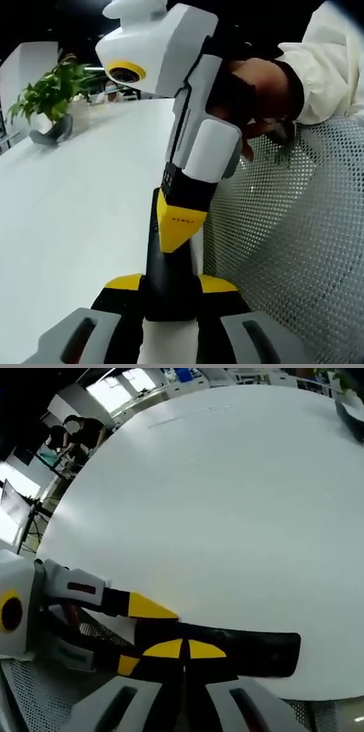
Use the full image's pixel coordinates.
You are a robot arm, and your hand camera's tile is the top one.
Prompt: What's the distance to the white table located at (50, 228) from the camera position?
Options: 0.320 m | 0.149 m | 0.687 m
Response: 0.149 m

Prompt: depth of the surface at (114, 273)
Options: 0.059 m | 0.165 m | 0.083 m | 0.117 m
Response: 0.117 m

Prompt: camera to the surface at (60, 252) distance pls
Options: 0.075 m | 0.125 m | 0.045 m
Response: 0.125 m

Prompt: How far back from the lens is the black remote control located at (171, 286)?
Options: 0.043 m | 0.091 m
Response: 0.091 m

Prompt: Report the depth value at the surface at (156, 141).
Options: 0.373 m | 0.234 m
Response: 0.373 m

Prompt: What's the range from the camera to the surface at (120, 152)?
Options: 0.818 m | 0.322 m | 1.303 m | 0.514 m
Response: 0.322 m

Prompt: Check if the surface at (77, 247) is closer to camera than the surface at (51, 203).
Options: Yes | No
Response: Yes

